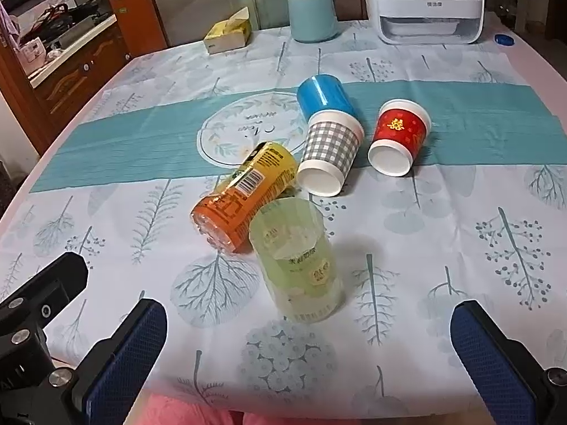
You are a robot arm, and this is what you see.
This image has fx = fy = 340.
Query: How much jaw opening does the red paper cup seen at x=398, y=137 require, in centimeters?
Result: Probably around 6.8 centimeters.
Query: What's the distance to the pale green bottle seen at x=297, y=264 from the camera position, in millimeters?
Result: 262 millimeters from the camera.
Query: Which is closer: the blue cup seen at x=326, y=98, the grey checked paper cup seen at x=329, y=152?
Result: The grey checked paper cup is nearer.
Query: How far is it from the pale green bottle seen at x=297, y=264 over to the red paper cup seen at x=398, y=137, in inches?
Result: I'd say 9.5 inches.
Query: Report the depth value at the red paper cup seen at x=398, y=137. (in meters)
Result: Close to 0.422 meters.
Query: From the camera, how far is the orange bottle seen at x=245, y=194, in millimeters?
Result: Somewhere near 389 millimeters.
